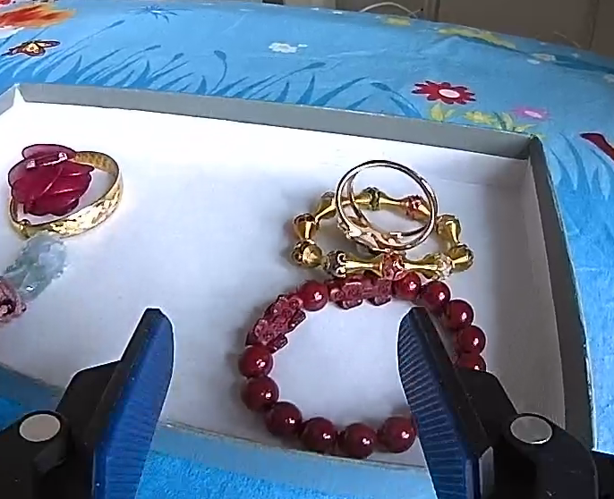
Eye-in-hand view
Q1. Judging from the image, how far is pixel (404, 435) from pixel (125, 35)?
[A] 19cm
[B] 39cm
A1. B

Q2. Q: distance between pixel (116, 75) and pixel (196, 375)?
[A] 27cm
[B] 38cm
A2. A

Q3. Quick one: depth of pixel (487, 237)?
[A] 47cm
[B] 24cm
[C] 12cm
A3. B

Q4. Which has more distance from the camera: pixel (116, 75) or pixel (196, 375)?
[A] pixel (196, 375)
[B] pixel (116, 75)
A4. B

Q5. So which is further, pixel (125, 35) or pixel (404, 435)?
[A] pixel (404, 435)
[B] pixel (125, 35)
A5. B

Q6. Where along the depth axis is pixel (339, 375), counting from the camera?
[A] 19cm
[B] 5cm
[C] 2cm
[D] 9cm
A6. A

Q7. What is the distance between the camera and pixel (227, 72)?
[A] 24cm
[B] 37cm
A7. B

